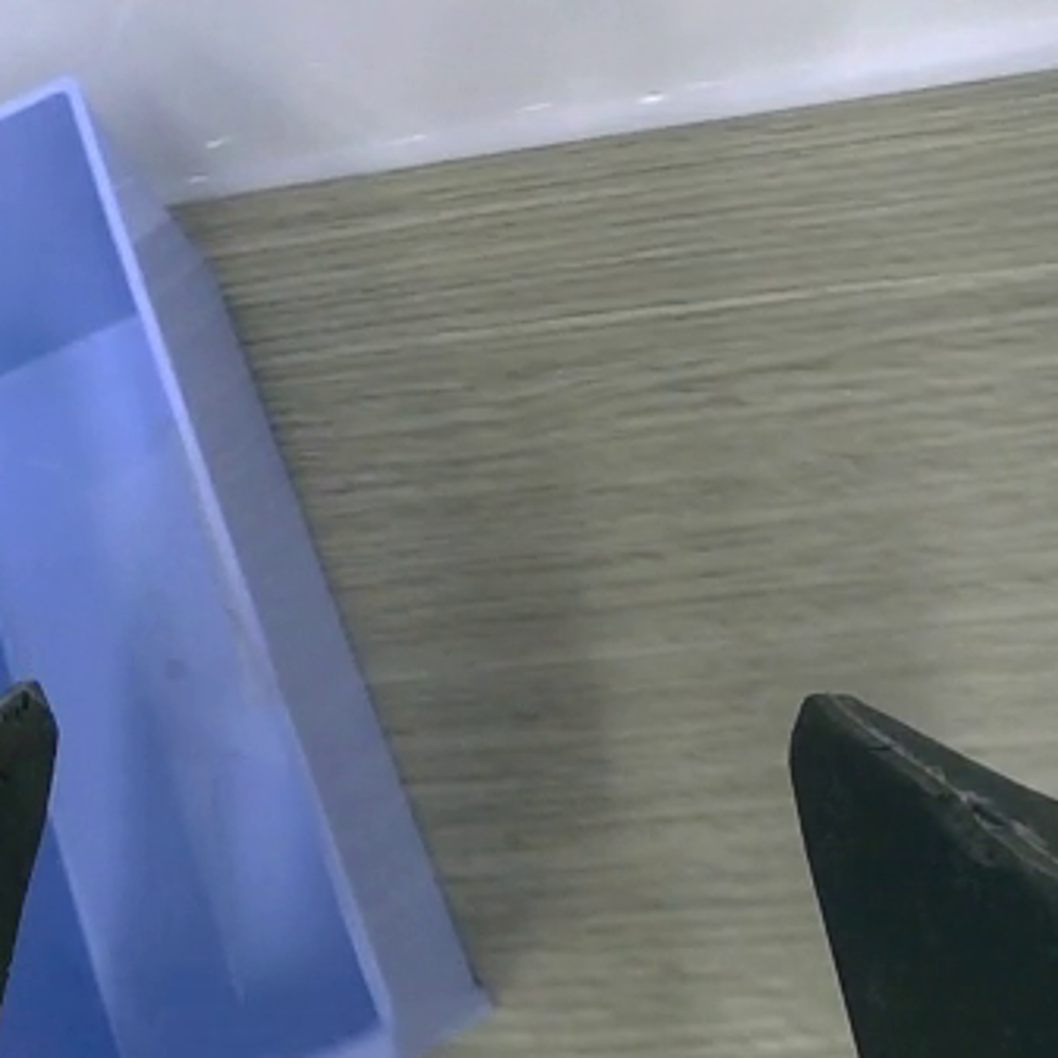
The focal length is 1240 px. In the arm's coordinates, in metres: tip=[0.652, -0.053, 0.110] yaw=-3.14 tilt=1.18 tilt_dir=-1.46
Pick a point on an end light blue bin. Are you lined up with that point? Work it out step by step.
End light blue bin: pixel (10, 472)
Where the gripper would land if it went straight down: (553, 794)
Error right in the image: about -0.118 m
Error up in the image: about 0.072 m
Image right, in the arm's axes = (cos(yaw), sin(yaw)) = (cos(-3.14), sin(-3.14)) = (-1.000, -0.002)
Image up, in the arm's axes = (-sin(yaw), cos(yaw)) = (0.002, -1.000)
Move = error right * image right + error up * image up = -0.118 * (-1.000, -0.002) + 0.072 * (0.002, -1.000) = (0.118, -0.072) m
New position = tip + move = (0.652, -0.053) + (0.118, -0.072) = (0.770, -0.125) m
Length of the move = sqrt(0.118^2 + (-0.072)^2) = 0.138 m
Lined up (within 0.02 m)? 0.138 >= 0.02, so no
